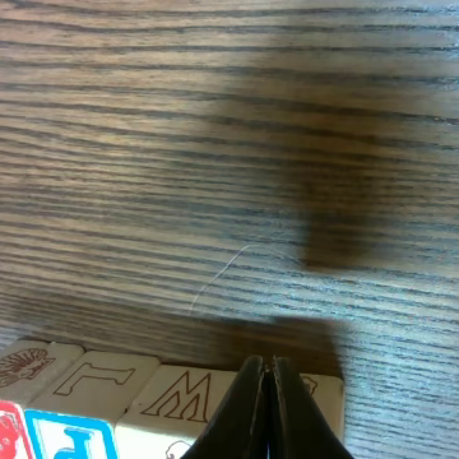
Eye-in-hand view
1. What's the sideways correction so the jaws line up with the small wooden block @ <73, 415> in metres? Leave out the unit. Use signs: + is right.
-0.055
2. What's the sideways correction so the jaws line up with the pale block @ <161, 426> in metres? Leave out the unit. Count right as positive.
-0.029
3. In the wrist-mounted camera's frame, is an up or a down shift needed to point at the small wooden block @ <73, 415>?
down
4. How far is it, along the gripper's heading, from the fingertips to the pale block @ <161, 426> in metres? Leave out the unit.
0.007
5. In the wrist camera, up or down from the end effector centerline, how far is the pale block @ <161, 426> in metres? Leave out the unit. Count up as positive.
-0.025
